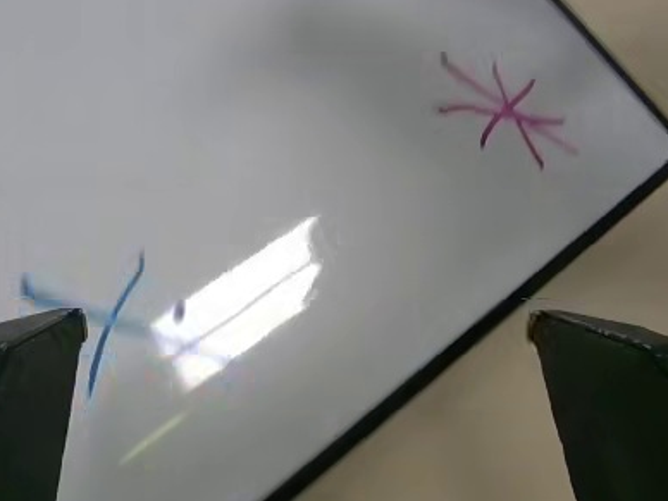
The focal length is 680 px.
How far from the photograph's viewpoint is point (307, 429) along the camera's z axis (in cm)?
16.0

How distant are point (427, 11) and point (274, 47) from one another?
6.0cm

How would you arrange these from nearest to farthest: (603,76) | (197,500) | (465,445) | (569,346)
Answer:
1. (569,346)
2. (197,500)
3. (465,445)
4. (603,76)

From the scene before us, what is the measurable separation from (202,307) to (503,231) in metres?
0.094

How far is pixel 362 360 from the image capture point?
172 millimetres

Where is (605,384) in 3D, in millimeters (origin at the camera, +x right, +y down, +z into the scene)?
(33, 17, 88)

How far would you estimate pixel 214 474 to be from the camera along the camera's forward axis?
0.147 m

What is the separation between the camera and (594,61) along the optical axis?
251mm

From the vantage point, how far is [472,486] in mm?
158

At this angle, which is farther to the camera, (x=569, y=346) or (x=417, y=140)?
(x=417, y=140)

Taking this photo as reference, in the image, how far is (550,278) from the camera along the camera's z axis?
20.8 centimetres

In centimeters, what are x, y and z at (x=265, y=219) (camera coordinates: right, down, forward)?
(-1.8, -0.8, 17.8)

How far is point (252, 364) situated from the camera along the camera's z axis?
0.527 feet

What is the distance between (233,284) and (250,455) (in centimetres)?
4.1

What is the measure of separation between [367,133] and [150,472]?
113 millimetres

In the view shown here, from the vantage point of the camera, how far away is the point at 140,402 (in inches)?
5.79

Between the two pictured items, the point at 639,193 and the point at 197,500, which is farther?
the point at 639,193

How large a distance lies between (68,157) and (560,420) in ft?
0.413

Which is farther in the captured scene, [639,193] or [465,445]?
[639,193]

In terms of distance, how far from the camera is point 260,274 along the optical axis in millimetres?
171

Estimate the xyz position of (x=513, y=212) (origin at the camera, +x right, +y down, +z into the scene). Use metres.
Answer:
(0.053, -0.011, 0.211)

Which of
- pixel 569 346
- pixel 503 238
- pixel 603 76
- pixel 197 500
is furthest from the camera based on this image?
pixel 603 76

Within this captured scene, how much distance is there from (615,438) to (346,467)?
0.092 meters
